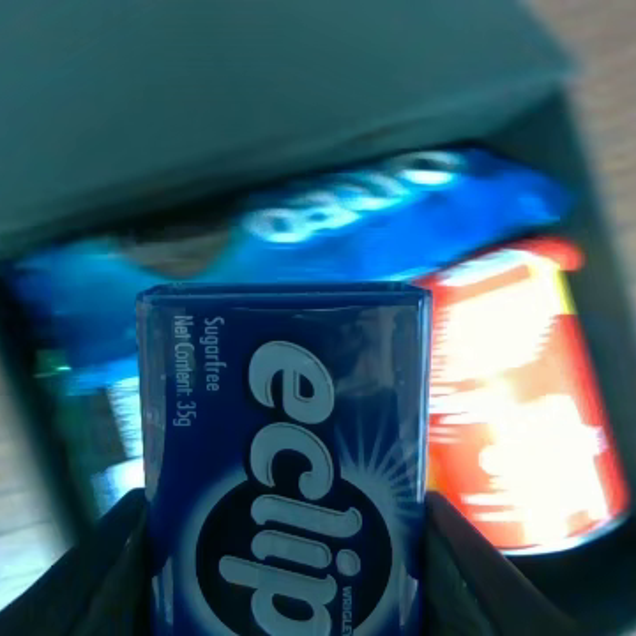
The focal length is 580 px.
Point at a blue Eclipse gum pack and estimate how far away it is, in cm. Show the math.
Pixel: (283, 364)
Opposite edges: (145, 459), (424, 459)
Size in the image = 424 - 145 = 279 px
Physical size ≈ 3.7 cm
Distance = focal length · physical size / size in the image = 580 · 3.7 / 279 = 7.7 cm
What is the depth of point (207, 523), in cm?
7.6
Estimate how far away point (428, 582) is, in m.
0.081
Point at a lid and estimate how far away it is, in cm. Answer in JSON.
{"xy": [103, 108], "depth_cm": 16.5}
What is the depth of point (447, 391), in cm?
19.5
